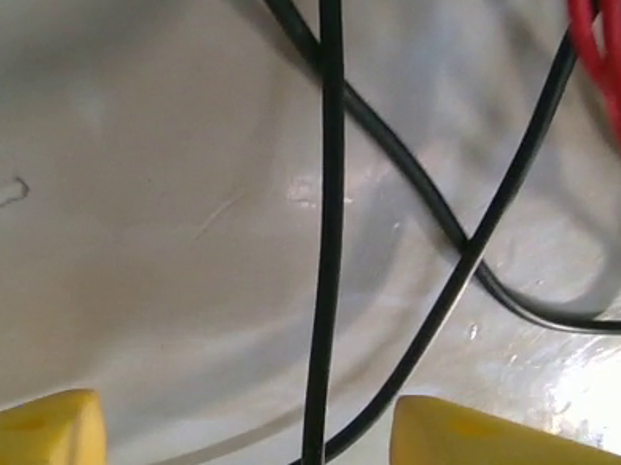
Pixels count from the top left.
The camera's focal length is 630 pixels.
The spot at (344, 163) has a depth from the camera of 4.2 in.
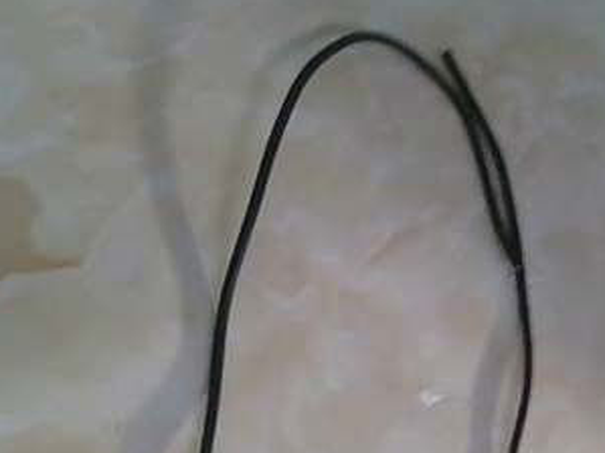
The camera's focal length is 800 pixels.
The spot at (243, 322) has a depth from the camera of 8.3 in.
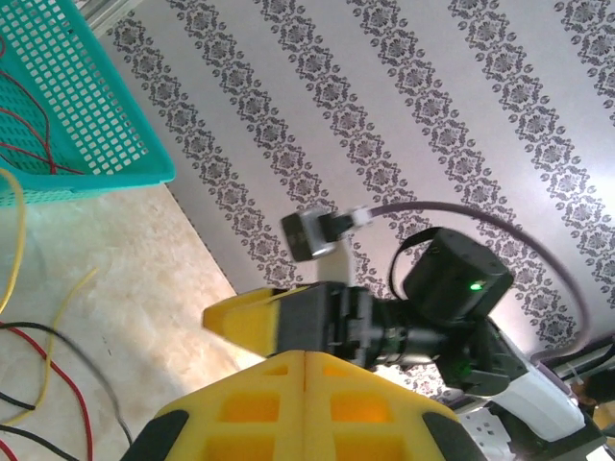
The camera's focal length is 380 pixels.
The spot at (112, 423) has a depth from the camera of 13.8 in.
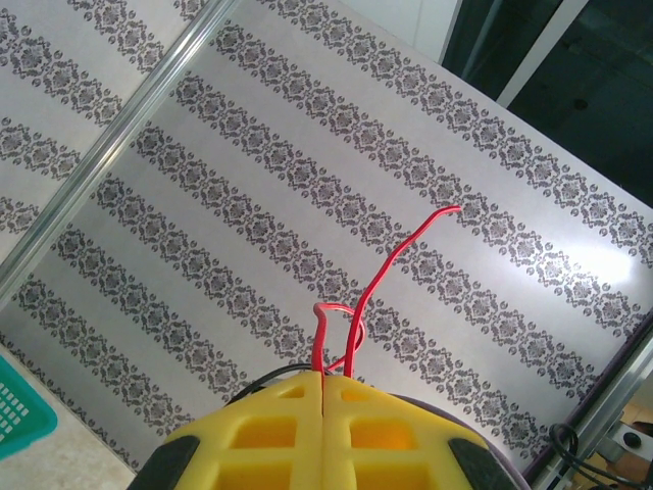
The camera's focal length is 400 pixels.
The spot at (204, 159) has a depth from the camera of 31.8 in.
